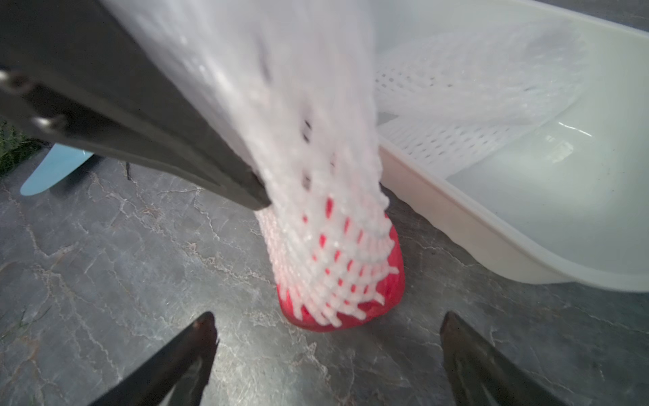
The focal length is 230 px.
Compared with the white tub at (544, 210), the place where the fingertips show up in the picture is lower.
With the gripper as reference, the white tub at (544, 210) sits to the right.
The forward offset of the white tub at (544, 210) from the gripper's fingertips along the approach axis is 8 cm.
